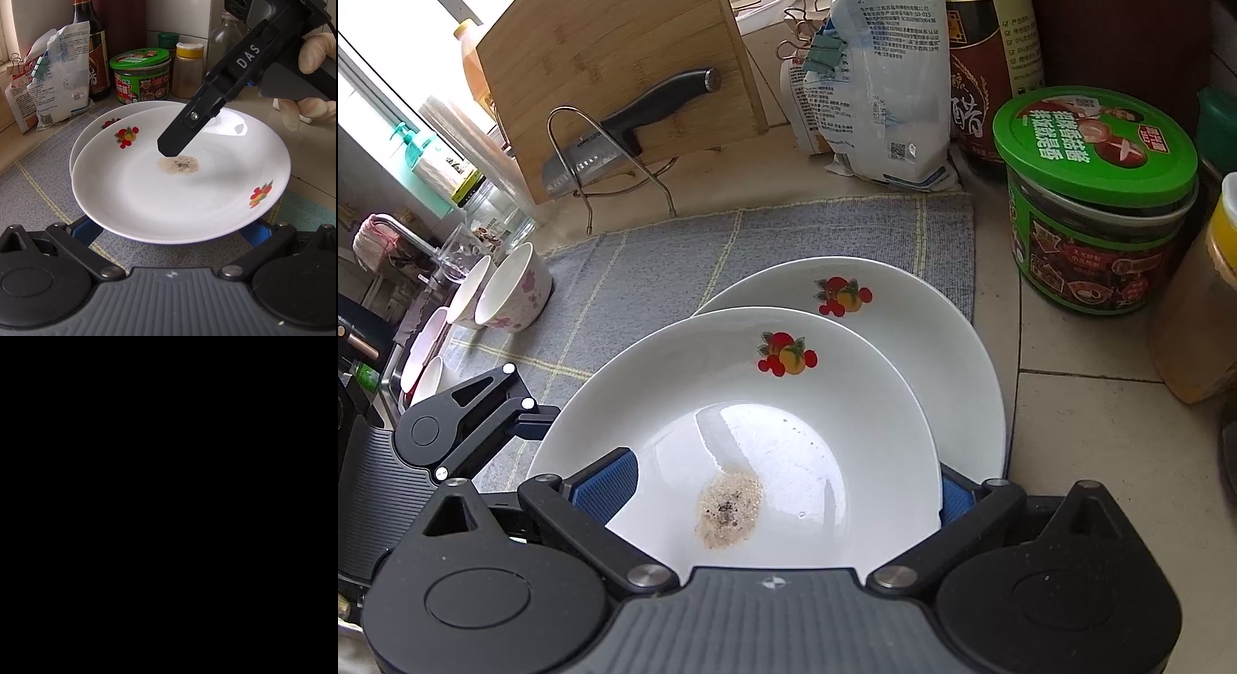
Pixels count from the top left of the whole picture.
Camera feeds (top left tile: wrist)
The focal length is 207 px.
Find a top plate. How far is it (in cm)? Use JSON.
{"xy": [174, 197], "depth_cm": 15.8}
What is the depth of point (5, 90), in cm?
24.6
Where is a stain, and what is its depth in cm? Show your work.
Location: (178, 164)
Edges: (157, 164), (198, 165)
Apparent size = √((198 - 157)² + (165 - 164)²) = 41 px
Real size ≈ 3.7 cm
Distance from the camera = focal length × real size / apparent size = 207 × 3.7 / 41 = 18.7 cm
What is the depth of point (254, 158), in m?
0.158
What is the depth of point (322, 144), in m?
0.293
